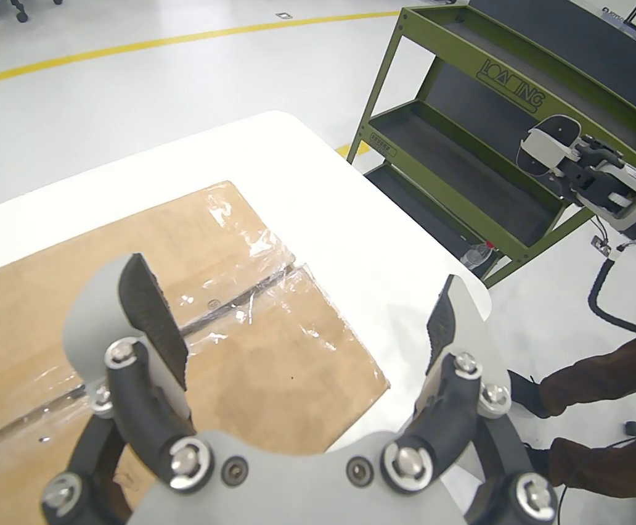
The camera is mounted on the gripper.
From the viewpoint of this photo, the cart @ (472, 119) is 1.078m away.
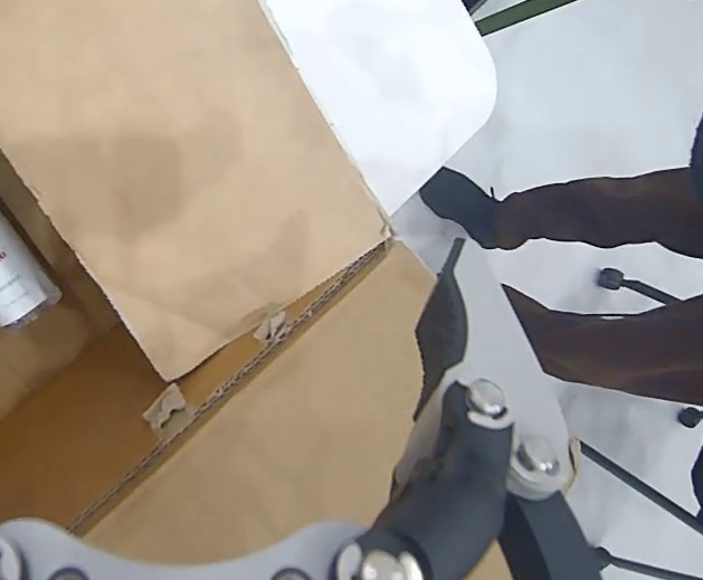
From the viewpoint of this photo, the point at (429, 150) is 0.440m away.
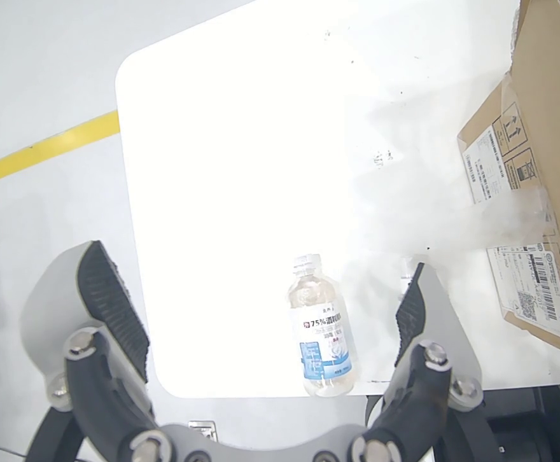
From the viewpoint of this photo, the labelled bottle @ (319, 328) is 0.365m away.
